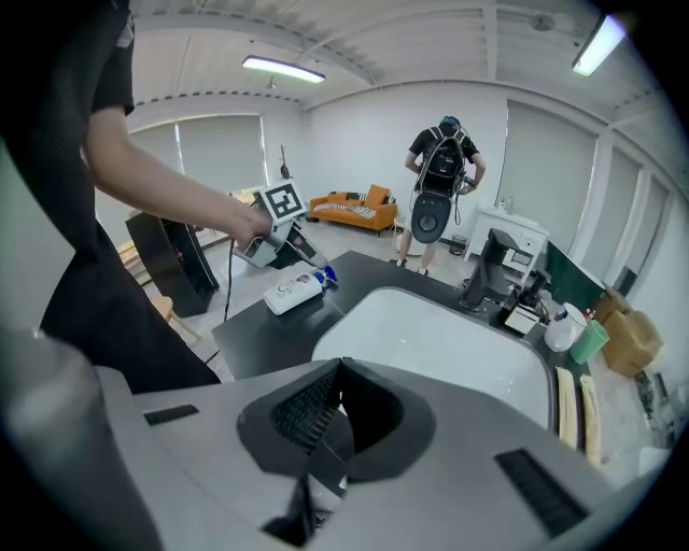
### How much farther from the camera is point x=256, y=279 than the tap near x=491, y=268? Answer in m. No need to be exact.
Roughly 1.5 m farther from the camera.

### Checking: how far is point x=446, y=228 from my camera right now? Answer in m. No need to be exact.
Approximately 2.4 m.

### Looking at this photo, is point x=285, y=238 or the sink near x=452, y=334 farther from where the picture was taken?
That would be the sink near x=452, y=334.

